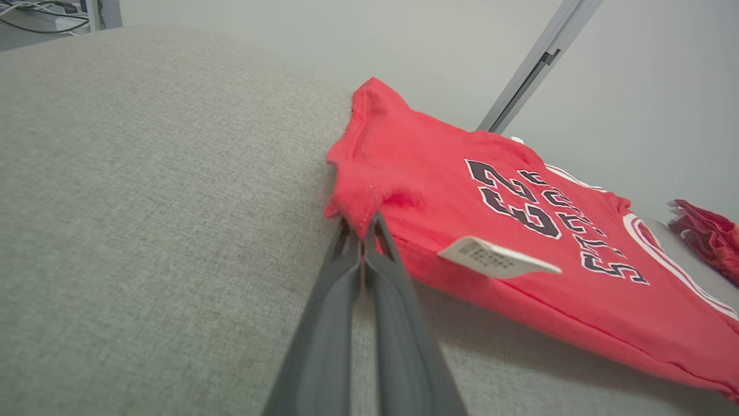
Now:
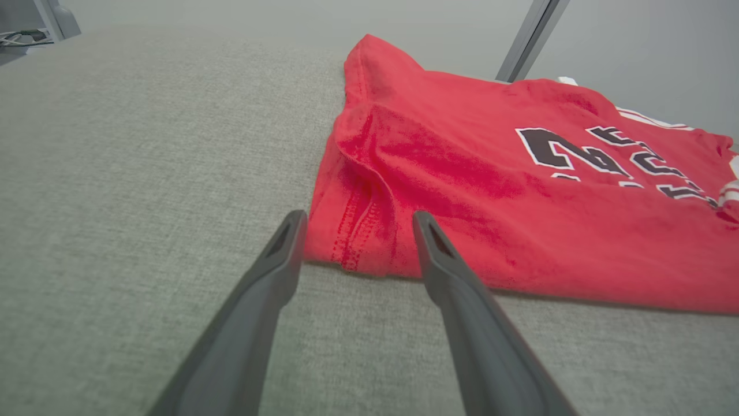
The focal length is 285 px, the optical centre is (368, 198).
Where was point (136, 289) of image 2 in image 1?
[213, 195]
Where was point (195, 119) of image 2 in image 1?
[249, 108]
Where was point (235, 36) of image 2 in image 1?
[275, 57]
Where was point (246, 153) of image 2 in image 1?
[284, 136]
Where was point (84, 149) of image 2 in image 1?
[172, 109]
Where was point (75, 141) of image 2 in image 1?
[165, 103]
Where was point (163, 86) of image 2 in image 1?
[224, 81]
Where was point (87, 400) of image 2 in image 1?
[181, 244]
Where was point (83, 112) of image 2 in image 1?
[167, 85]
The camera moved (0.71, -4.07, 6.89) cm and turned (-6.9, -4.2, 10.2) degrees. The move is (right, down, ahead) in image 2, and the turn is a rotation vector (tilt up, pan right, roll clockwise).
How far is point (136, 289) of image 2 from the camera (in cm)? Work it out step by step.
Same point in image 1: (213, 195)
Lens distortion: small
Corrected for the turn = (213, 195) rotated by (6.9, 4.2, -10.2) degrees = (237, 186)
Parallax in y = 186 - 289 = -103 px
Pixels from centre = 186 - 198 = -12 px
Depth = (focal length · move down - pixels from centre · move ahead) / parallax = (285 · (-4.07) - (-12) · 6.89) / (-103) = (-1159.95 - (-82.68)) / (-103) = -1077.27 / (-103) = 10.5 cm
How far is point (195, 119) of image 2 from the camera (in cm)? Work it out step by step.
Same point in image 1: (249, 108)
Lens distortion: small
Corrected for the turn = (249, 108) rotated by (6.9, 4.2, -10.2) degrees = (251, 94)
Parallax in x = 251 - 195 = 56 px
Pixels from centre = 251 - 368 = -117 px
Depth = (focal length · move right - pixels from centre · move ahead) / parallax = (285 · 0.71 - (-117) · 6.89) / 56 = (202.35 - (-806.13)) / 56 = 1008.48 / 56 = 18.0 cm
